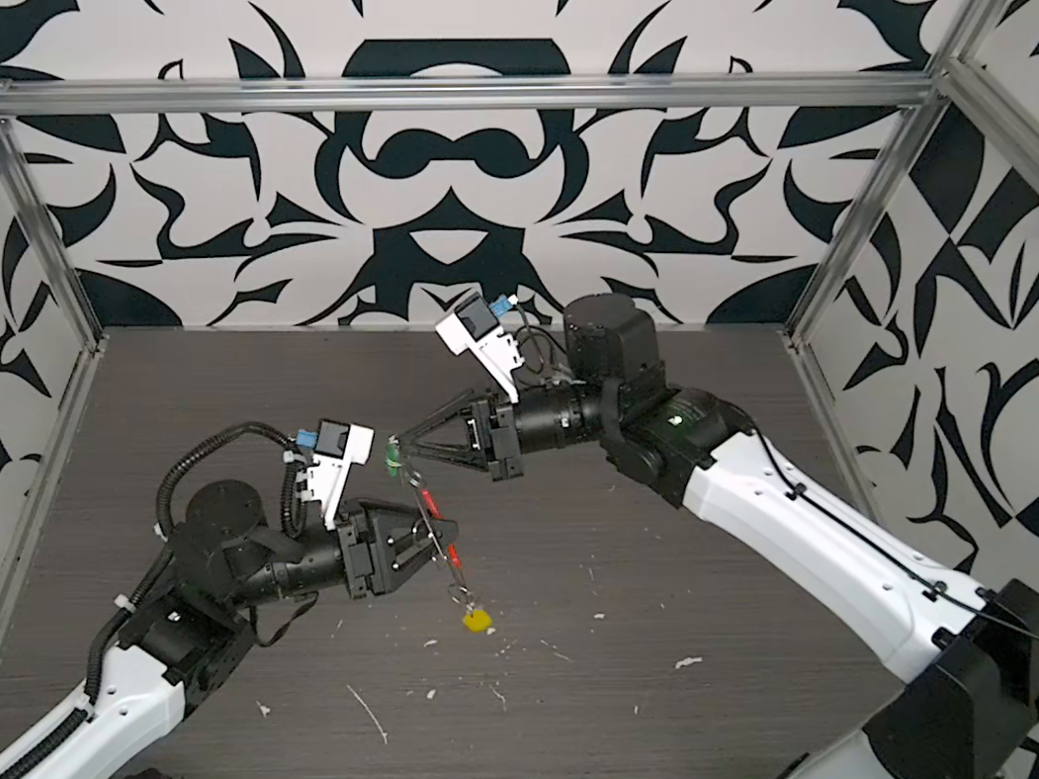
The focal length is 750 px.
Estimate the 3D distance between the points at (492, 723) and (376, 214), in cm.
71.0
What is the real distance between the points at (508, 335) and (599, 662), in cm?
46.6
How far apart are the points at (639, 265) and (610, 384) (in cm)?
67.7
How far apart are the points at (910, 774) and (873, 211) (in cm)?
86.0
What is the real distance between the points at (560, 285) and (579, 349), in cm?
65.8
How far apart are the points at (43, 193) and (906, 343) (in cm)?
122.1
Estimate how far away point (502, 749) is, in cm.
82.6
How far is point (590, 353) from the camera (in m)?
0.58
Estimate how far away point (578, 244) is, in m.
1.16
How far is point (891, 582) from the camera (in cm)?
46.0
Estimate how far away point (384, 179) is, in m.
1.07
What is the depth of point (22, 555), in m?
1.04
